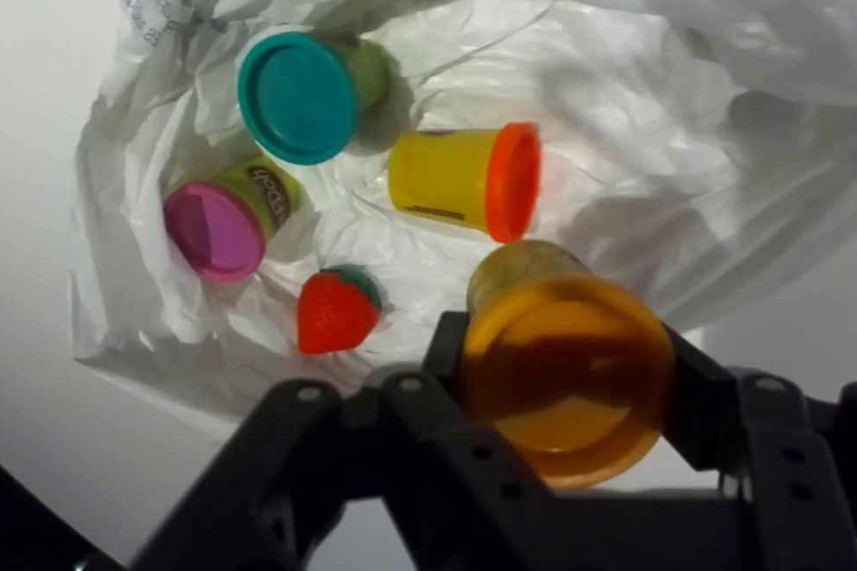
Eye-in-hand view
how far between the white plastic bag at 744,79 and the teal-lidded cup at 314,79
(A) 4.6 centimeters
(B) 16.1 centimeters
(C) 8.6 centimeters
B
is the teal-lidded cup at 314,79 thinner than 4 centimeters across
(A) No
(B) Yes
A
